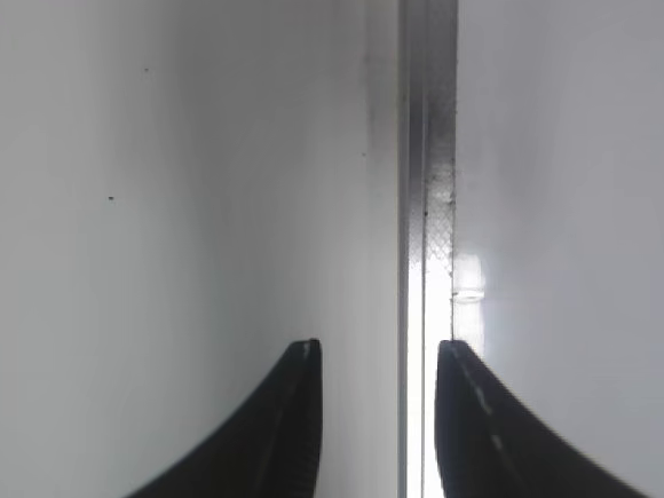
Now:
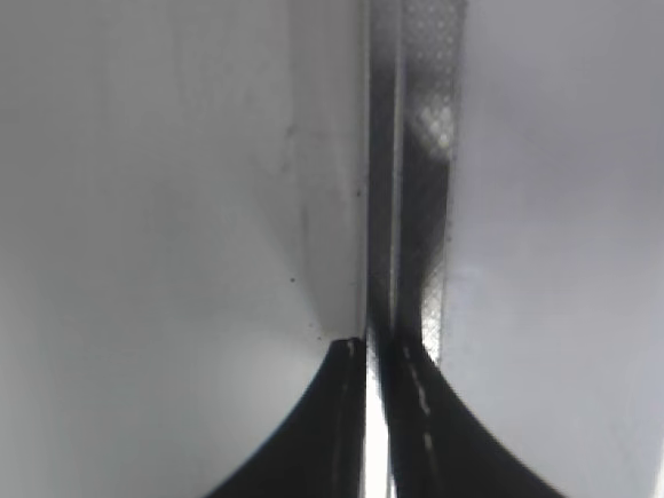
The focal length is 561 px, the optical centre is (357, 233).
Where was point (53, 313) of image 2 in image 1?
[240, 161]
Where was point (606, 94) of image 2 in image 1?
[533, 35]
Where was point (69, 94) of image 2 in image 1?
[265, 40]
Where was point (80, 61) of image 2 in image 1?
[272, 23]
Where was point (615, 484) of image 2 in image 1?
[570, 294]
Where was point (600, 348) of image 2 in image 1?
[548, 189]
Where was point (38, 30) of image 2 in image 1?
[256, 8]
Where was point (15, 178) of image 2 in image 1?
[233, 82]
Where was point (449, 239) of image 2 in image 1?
[454, 118]
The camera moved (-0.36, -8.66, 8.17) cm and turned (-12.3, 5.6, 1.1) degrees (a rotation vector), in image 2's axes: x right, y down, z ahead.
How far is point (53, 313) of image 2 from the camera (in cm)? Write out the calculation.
In image 1: (240, 161)
Lens distortion: small
Corrected for the turn = (240, 161) rotated by (12.3, -5.6, -1.1) degrees = (171, 32)
Disparity in y = 32 - 313 = -281 px
Pixels from centre = 32 - 233 = -201 px
Depth = (focal length × move down - pixels from centre × move ahead) / disparity = (561 × (-8.66) - (-201) × 8.17) / (-281) = (-4858.26 - (-1642.17)) / (-281) = -3216.09 / (-281) = 11.4 cm
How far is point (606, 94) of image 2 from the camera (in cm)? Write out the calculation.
In image 1: (533, 35)
Lens distortion: small
Corrected for the turn = (533, 35) rotated by (12.3, -5.6, -1.1) degrees = (484, -110)
Disparity in y = -110 - 94 = -204 px
Pixels from centre = -110 - 233 = -343 px
Depth = (focal length × move down - pixels from centre × move ahead) / disparity = (561 × (-8.66) - (-343) × 8.17) / (-204) = (-4858.26 - (-2802.31)) / (-204) = -2055.95 / (-204) = 10.1 cm
